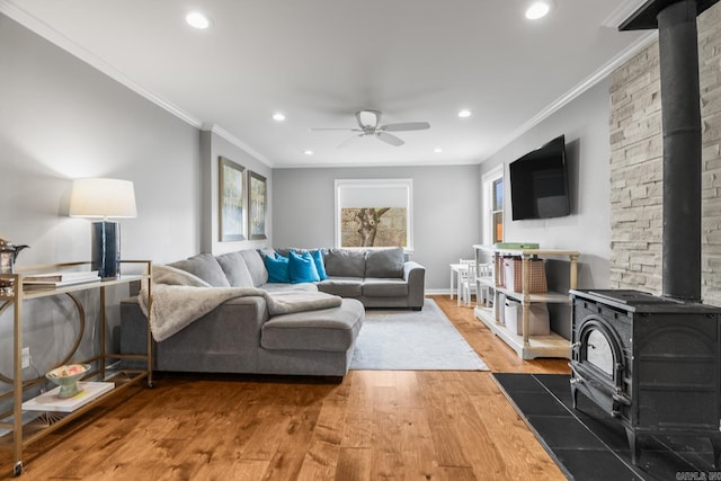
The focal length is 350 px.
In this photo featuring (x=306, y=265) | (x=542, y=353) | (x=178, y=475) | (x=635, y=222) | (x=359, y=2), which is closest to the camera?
(x=178, y=475)

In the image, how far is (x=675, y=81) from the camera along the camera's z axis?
1805mm

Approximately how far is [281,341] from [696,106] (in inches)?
110

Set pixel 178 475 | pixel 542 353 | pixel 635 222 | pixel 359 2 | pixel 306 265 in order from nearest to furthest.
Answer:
pixel 178 475 < pixel 359 2 < pixel 635 222 < pixel 542 353 < pixel 306 265

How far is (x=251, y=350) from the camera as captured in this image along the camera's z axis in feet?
8.46

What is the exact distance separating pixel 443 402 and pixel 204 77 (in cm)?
304

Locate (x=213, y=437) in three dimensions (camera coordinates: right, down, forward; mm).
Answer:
(-802, 1075, 1895)

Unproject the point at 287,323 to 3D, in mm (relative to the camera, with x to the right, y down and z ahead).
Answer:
(-532, 610, 2543)

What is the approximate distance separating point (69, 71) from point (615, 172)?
13.1 ft

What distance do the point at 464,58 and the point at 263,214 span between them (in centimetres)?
425

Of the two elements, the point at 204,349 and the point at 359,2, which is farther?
the point at 204,349

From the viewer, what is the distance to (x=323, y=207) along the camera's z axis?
6.39 m

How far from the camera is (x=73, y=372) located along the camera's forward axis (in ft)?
6.59

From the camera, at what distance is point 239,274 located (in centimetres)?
396

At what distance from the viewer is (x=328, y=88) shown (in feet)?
9.94

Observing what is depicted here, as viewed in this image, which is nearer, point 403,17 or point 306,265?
point 403,17

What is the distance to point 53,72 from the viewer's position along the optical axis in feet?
7.39

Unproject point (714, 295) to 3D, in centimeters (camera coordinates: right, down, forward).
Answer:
(196, 31, 192)

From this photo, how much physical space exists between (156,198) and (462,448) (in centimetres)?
320

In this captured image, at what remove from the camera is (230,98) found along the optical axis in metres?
3.27

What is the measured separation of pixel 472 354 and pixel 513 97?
245 centimetres

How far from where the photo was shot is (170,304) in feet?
8.17

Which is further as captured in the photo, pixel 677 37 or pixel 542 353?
pixel 542 353
